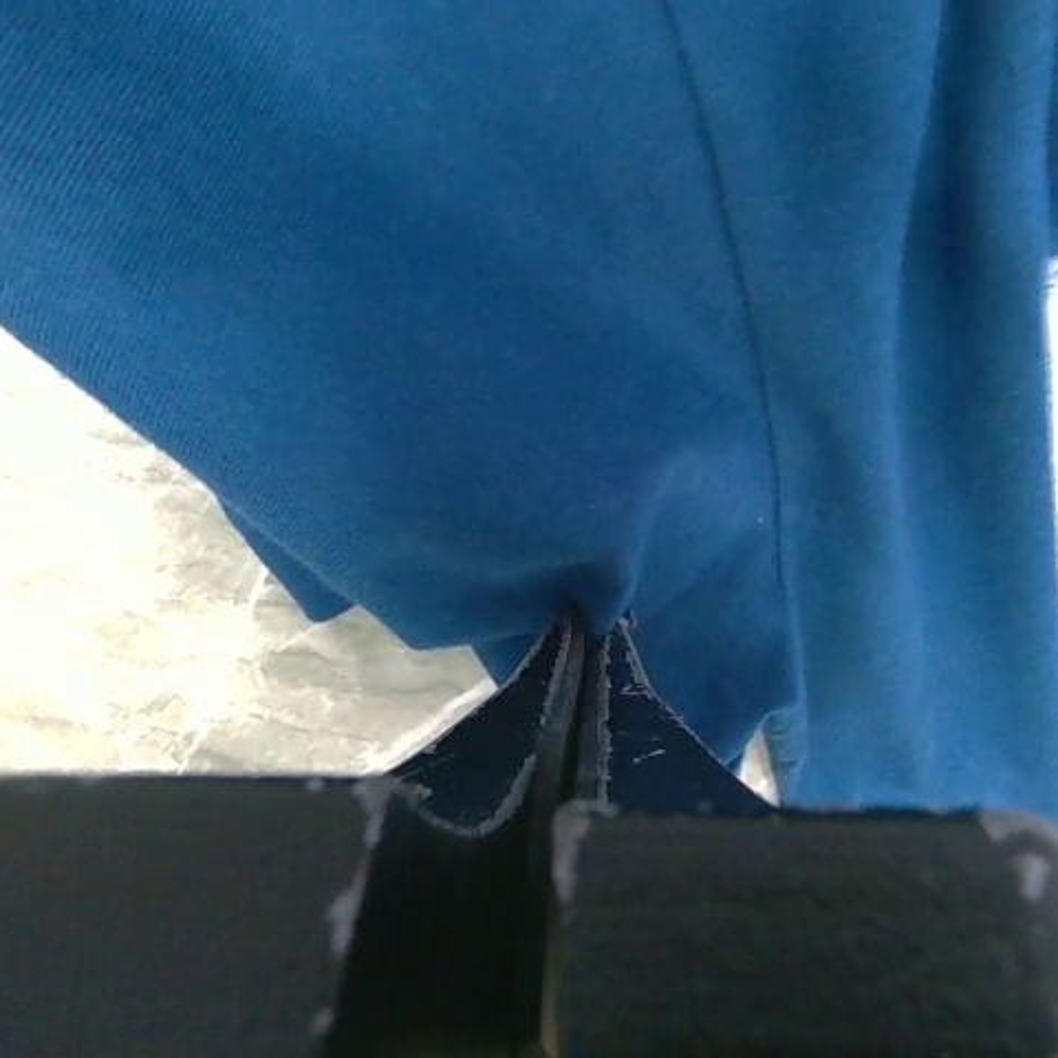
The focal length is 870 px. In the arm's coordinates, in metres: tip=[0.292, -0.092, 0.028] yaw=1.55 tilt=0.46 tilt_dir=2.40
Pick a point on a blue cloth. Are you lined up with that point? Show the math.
Blue cloth: pixel (609, 307)
Where the gripper would land: (583, 615)
Error right in the image ≈ 0.008 m
Error up in the image ≈ 0.052 m
Image right, in the arm's axes = (cos(yaw), sin(yaw)) = (cos(1.55), sin(1.55)) = (0.021, 1.000)
Image up, in the arm's axes = (-sin(yaw), cos(yaw)) = (-1.000, 0.021)
Move = error right × image right + error up × image up = 0.008 × (0.021, 1.000) + 0.052 × (-1.000, 0.021) = (-0.052, 0.009) m
Target = tip + move = (0.292, -0.092) + (-0.052, 0.009) = (0.240, -0.083) m
Distance to move = √((-0.052)² + 0.009²) = 0.053 m
Lined up (within 0.02 m)? 0.053 ≥ 0.02, so no
